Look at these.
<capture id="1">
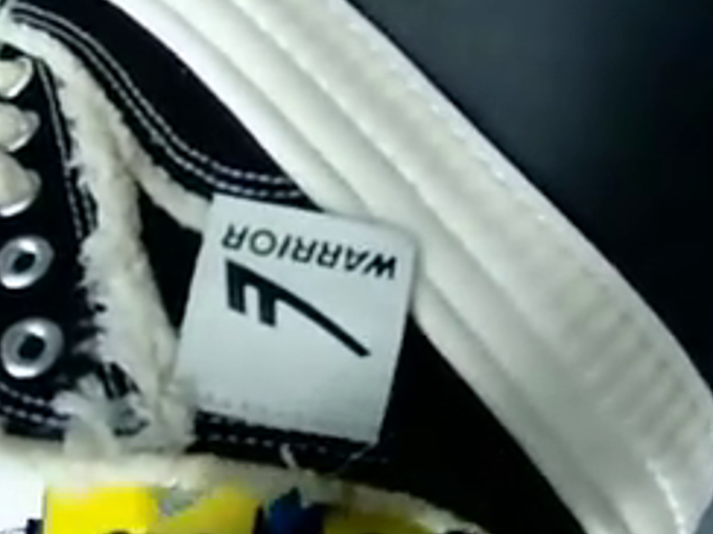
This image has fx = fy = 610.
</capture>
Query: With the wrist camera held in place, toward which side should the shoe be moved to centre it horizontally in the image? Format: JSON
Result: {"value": "right"}
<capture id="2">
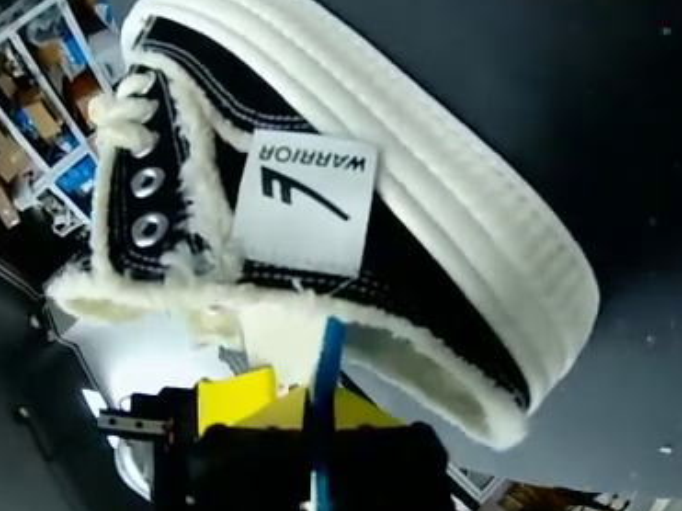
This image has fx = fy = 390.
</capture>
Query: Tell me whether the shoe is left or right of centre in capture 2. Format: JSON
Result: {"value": "right"}
